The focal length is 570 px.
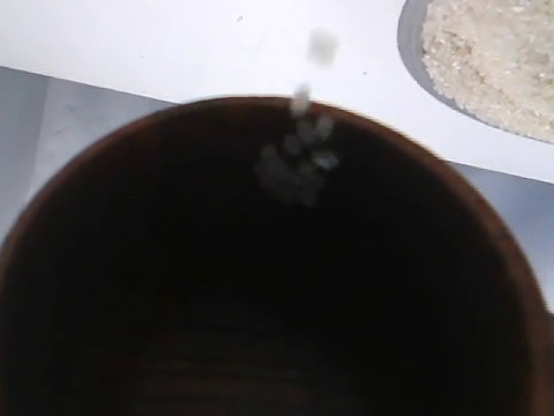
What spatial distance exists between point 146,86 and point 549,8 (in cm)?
35.9

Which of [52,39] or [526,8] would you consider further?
[52,39]

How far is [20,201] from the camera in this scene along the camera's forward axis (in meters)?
0.625

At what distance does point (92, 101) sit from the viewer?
2.107 ft

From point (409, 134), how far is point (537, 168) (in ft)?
0.377

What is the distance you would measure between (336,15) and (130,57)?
187mm

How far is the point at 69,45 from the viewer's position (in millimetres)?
419

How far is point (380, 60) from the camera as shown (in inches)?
13.41

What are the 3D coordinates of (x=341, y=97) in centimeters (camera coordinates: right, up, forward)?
(4.7, 8.1, 41.6)

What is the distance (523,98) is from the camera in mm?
258

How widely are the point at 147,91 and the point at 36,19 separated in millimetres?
129

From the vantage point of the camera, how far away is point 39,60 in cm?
46.7

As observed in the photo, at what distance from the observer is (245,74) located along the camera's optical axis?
0.406m

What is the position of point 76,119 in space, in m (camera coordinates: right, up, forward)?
(-0.231, 0.102, 0.641)

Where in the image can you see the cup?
(29, 262)

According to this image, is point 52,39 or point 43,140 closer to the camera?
point 52,39

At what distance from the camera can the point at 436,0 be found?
0.194 metres

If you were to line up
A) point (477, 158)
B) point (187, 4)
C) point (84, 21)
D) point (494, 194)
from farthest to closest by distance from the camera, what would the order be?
point (494, 194)
point (477, 158)
point (84, 21)
point (187, 4)
